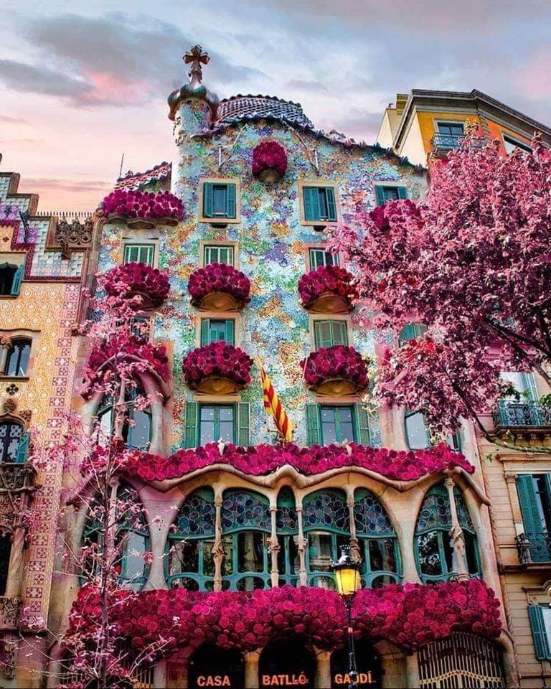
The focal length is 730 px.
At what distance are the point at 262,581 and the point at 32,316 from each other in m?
12.0

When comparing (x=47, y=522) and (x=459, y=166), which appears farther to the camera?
(x=47, y=522)

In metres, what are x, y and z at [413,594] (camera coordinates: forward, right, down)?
(19.62, 3.72, 6.73)

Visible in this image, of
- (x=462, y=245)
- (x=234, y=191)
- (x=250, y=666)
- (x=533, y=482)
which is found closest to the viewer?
(x=462, y=245)

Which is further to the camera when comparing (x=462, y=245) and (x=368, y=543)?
(x=368, y=543)

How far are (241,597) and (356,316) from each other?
11.1 m

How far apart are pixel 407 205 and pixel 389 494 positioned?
8647 mm

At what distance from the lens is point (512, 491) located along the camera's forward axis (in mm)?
23531

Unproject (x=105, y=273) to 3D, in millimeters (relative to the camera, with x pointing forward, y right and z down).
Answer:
(26312, -6151, -2577)

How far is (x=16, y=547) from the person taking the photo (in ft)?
68.5

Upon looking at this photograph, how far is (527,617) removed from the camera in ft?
71.1

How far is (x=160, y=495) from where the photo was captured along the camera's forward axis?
21.5 meters

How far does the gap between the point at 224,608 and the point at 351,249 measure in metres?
9.91

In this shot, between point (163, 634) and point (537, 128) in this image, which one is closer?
point (163, 634)

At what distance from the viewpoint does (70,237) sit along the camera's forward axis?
2700cm

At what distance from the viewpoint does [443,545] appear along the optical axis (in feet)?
71.1

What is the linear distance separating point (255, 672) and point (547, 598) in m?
9.13

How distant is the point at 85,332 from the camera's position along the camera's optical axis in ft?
80.9

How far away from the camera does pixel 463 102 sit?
31.7 meters

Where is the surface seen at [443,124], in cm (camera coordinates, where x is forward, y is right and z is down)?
(3150, 727, -950)

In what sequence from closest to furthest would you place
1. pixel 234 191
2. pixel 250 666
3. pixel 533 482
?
pixel 250 666, pixel 533 482, pixel 234 191

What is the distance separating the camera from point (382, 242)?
19000 mm

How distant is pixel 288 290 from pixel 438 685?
45.4ft
